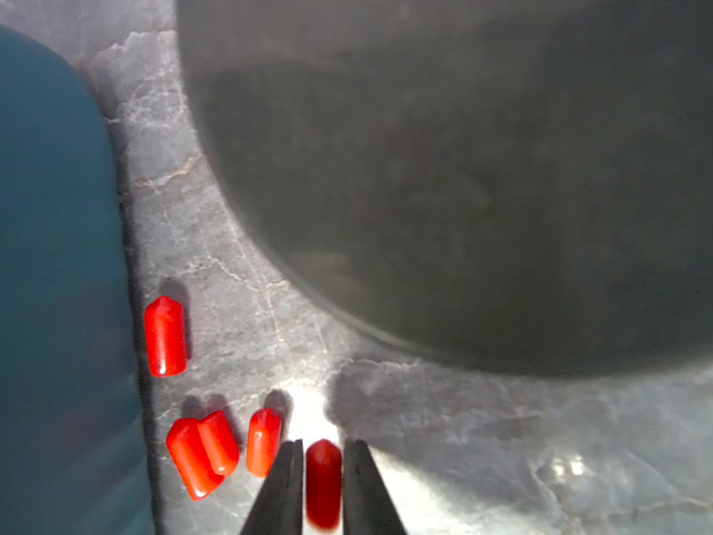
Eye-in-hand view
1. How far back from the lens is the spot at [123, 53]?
The depth is 4 inches.
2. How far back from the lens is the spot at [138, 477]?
The depth is 5 inches.
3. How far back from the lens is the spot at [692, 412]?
The depth is 3 inches.
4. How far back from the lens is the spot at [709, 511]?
The depth is 3 inches.
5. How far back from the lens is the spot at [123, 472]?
The depth is 4 inches.
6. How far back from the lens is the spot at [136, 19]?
The depth is 4 inches.
